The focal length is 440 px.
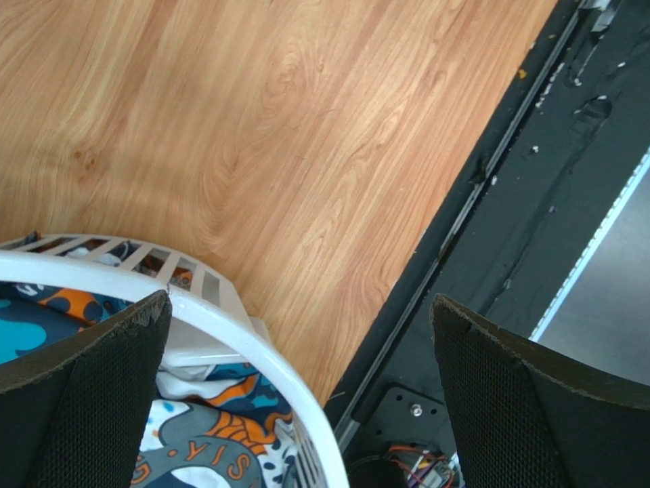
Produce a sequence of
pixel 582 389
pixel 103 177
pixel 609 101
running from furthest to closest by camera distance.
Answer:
pixel 609 101 > pixel 103 177 > pixel 582 389

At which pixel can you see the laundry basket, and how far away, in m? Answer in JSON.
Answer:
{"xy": [68, 266], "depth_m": 0.189}

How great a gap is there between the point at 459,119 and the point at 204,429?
1.013ft

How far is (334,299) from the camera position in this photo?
1.284 ft

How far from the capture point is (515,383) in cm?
9.1

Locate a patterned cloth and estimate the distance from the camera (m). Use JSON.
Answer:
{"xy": [6, 316], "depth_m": 0.210}

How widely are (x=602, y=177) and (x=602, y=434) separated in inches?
16.08

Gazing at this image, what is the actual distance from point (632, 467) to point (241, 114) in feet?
1.066

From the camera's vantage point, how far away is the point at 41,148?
0.316 metres

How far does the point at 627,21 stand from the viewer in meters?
0.375

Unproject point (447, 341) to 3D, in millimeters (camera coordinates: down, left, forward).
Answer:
(29, -36, 132)

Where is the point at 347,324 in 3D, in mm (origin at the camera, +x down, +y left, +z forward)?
(73, -20, 400)

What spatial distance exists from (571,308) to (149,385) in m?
0.423

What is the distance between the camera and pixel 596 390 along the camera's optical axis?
0.074m

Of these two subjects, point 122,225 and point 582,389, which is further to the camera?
point 122,225

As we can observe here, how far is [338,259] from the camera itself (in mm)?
382

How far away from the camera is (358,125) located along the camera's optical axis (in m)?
0.358

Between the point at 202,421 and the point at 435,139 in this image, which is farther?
the point at 435,139

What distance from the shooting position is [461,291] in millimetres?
410
